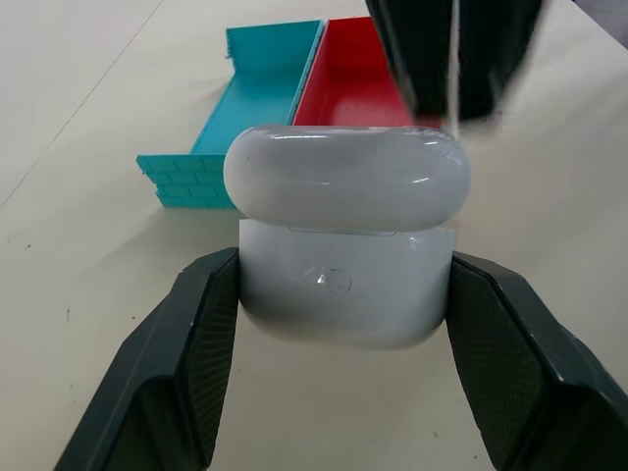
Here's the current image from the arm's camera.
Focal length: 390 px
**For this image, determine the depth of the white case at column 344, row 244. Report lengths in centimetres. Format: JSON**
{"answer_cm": 8.2}

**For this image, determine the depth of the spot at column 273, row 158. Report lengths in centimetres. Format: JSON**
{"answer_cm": 8.1}

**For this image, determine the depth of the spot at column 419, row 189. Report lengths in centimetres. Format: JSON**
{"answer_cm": 7.6}

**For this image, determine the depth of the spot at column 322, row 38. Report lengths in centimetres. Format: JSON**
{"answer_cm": 31.0}

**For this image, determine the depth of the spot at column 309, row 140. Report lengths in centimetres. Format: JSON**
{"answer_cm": 8.1}

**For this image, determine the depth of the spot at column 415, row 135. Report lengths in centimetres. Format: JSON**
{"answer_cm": 7.9}

